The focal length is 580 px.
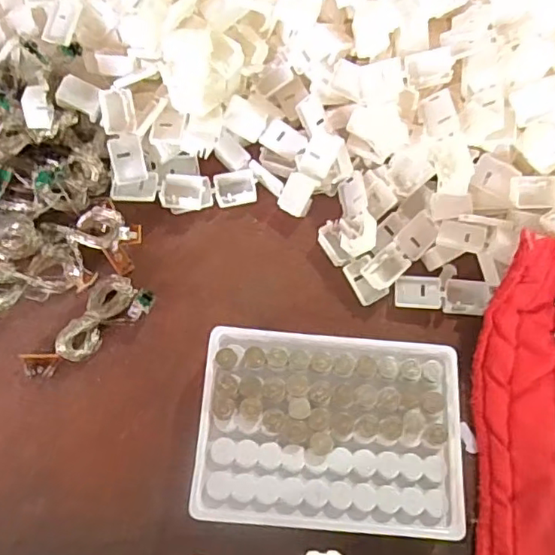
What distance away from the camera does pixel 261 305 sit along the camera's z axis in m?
0.35

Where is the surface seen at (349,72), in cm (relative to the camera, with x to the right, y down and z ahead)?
(4.4, -12.6, 35.5)

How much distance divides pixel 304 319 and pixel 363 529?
120mm

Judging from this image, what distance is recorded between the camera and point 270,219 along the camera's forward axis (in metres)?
0.37

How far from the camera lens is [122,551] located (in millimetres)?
294

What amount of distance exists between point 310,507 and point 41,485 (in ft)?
0.47

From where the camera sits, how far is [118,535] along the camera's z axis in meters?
0.30

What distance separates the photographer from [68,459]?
309 millimetres

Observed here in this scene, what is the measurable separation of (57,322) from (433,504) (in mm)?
231

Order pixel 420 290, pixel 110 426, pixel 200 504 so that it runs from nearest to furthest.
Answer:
pixel 200 504
pixel 110 426
pixel 420 290

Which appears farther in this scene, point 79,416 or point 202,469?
point 79,416

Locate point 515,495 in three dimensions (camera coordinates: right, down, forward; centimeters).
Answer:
(12.5, 11.5, 30.5)

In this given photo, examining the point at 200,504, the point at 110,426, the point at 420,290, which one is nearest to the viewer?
the point at 200,504

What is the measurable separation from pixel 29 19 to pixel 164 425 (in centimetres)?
26.8

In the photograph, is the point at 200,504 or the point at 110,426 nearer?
the point at 200,504

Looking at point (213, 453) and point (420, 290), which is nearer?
point (213, 453)

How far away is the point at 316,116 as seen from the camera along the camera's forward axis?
0.37 metres

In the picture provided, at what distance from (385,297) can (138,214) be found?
0.16 metres

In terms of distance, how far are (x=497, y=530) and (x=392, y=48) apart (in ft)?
0.92

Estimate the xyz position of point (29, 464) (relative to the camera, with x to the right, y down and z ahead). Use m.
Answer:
(-0.132, 0.099, 0.308)

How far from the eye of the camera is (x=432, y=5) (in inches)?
13.29

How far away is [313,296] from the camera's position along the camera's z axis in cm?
35.2

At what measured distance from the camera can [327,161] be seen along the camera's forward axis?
14.16 inches
